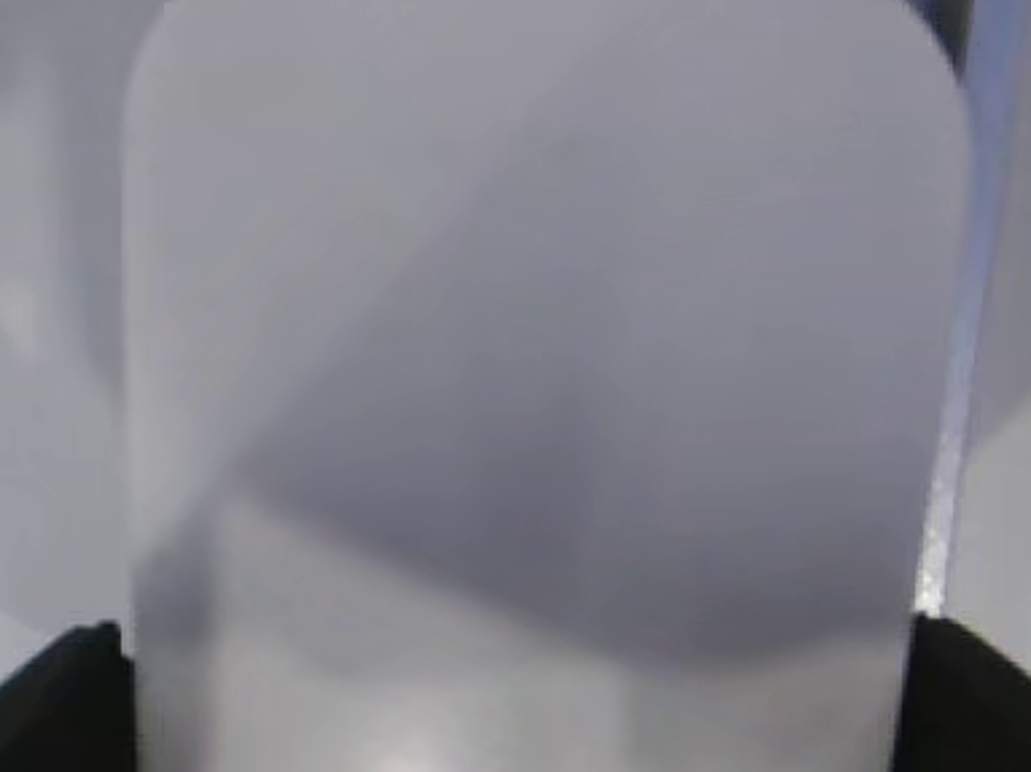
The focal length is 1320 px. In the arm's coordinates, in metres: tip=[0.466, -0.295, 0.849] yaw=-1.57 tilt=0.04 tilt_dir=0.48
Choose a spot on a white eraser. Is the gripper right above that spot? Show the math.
White eraser: pixel (537, 504)
Spot straight below the gripper: (502, 703)
Gap right in the picture ≈ 0.002 m
Gap up in the picture ≈ 0.027 m
Picture right, in the arm's axes = (cos(yaw), sin(yaw)) = (cos(-1.57), sin(-1.57)) = (0.001, -1.000)
Picture up, in the arm's axes = (-sin(yaw), cos(yaw)) = (1.000, 0.001)
Move = gap right × picture right + gap up × picture up = 0.002 × (0.001, -1.000) + 0.027 × (1.000, 0.001) = (0.027, -0.002) m
Goal = tip + move = (0.466, -0.295) + (0.027, -0.002) = (0.493, -0.297) m
Distance to move = √(0.027² + (-0.002)²) = 0.027 m
Lined up (within 0.02 m)? 0.027 ≥ 0.02, so no
